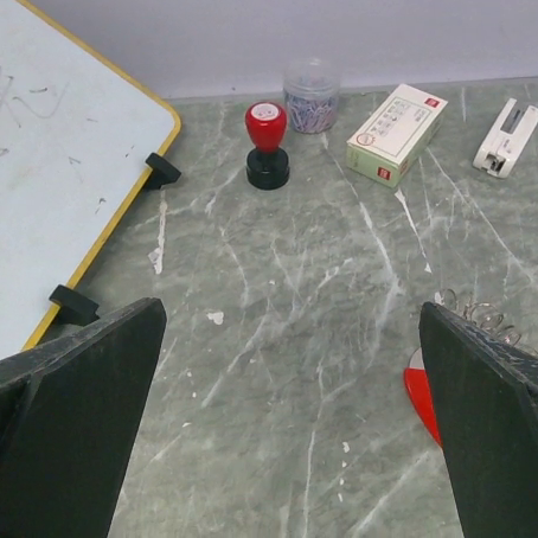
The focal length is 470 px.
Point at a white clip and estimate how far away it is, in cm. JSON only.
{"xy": [498, 153], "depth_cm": 44.2}
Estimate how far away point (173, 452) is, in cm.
30.1
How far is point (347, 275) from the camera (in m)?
0.387
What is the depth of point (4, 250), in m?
0.322
